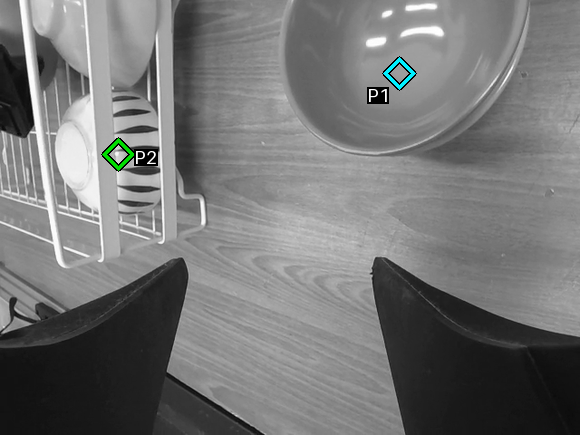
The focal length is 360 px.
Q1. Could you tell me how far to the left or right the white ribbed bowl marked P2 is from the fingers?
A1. Left 12.5 centimetres

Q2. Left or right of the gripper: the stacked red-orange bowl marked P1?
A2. Right

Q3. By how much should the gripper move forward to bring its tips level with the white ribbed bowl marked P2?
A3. 13.1 centimetres

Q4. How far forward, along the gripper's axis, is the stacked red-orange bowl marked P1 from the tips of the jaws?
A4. 9.3 centimetres

